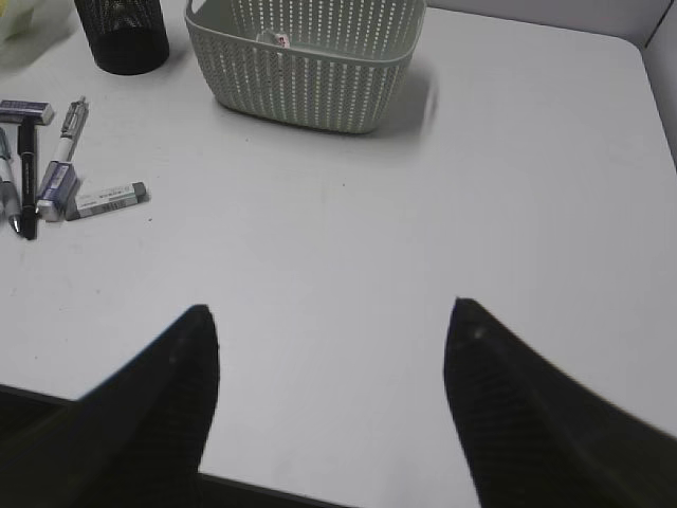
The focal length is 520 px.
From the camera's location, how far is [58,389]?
0.343 meters

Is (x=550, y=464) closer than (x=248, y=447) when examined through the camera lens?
Yes

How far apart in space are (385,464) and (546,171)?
309mm

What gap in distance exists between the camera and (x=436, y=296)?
401 millimetres

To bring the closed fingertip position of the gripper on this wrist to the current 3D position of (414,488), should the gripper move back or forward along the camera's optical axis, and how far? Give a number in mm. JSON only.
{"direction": "forward", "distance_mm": 199}

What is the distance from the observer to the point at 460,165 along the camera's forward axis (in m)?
0.490

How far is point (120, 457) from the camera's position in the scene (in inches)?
2.67

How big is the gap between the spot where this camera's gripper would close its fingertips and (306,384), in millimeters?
246

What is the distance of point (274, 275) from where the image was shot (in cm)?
40.4

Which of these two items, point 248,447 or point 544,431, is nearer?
point 544,431

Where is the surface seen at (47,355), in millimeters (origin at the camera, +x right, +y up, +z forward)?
(-200, -82, 357)

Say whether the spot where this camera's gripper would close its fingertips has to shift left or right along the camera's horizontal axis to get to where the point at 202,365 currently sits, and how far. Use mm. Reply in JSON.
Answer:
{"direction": "left", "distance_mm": 27}

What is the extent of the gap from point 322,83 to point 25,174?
26.0 centimetres

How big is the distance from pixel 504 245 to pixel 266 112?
251 mm

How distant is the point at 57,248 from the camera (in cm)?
40.7

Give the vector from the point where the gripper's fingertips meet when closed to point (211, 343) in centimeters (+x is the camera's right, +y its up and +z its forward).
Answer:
(-2.7, 0.2, -0.9)

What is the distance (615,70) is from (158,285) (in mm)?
546

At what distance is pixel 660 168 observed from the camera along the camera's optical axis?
505 millimetres

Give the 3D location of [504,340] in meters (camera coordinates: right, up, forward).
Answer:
(0.031, -0.020, 0.098)

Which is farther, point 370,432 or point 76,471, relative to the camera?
point 370,432

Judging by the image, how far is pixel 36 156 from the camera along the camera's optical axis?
1.512 feet

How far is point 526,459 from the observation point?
0.260ft

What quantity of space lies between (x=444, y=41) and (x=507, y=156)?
0.191 metres

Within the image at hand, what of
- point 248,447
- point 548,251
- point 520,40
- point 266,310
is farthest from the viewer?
point 520,40

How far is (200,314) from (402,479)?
261 mm

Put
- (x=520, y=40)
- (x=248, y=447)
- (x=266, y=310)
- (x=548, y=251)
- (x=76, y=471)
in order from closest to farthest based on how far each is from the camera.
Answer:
(x=76, y=471) → (x=248, y=447) → (x=266, y=310) → (x=548, y=251) → (x=520, y=40)

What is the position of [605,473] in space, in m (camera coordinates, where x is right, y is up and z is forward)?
(0.030, -0.027, 0.060)
